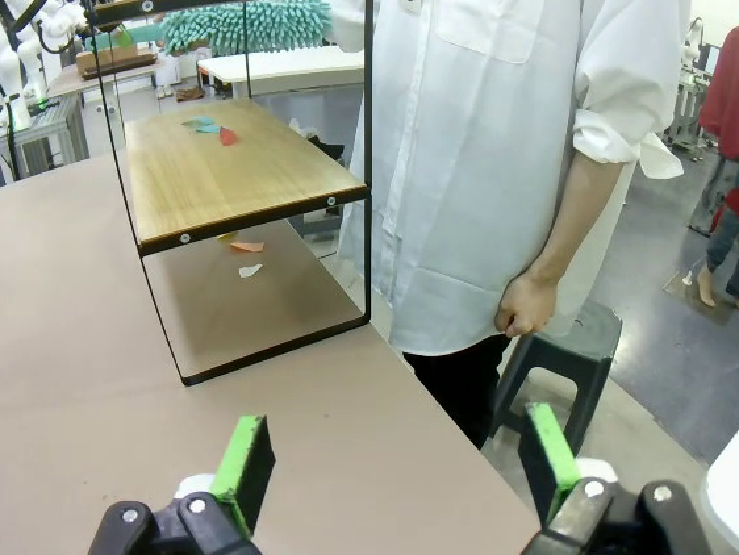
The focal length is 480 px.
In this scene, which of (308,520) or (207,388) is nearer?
(308,520)

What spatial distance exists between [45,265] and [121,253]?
13.5 centimetres

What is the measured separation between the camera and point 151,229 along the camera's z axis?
363 mm

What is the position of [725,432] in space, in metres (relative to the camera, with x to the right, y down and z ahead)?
(1.290, 0.555, 1.310)

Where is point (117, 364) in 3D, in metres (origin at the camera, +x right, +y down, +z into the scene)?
(-0.272, 0.093, 0.456)

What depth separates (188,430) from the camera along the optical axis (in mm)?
395

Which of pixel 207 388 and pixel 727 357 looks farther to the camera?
pixel 727 357

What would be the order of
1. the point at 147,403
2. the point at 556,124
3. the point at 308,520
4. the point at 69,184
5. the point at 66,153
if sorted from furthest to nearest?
the point at 66,153 > the point at 69,184 > the point at 556,124 > the point at 147,403 > the point at 308,520

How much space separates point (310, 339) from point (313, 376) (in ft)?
0.17

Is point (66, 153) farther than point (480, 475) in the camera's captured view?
Yes

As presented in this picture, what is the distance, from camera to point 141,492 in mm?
338

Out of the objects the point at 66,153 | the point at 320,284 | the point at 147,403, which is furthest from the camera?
the point at 66,153

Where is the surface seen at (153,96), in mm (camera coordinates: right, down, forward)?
(-2522, -2114, 4862)

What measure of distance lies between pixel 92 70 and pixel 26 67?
444 millimetres

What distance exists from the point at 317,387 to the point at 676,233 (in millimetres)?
2877

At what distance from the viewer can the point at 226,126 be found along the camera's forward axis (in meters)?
0.59

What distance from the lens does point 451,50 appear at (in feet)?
1.67

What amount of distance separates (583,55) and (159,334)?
0.57 metres

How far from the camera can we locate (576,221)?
53.5 centimetres

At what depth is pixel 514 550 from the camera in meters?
0.30

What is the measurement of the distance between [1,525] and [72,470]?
9.3 cm

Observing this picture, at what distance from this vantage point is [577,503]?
0.269ft

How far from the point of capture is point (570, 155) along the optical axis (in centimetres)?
53.9
